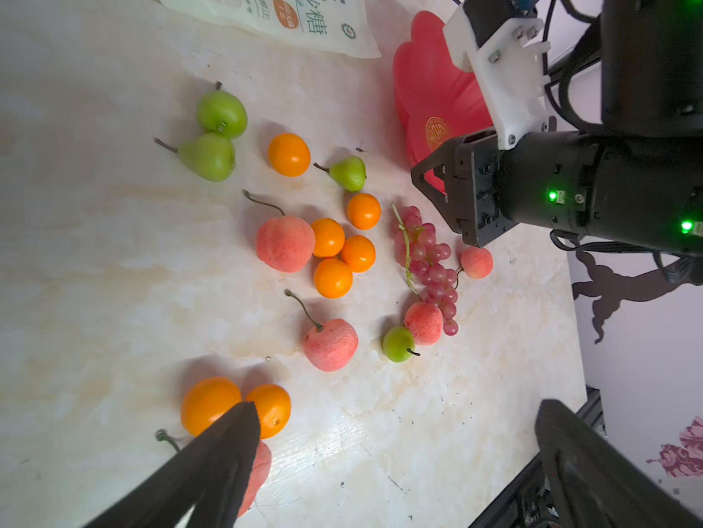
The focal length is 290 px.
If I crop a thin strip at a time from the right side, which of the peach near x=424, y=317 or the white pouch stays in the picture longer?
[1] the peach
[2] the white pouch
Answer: [2] the white pouch
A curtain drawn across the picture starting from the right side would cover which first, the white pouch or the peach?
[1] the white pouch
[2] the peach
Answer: [2] the peach
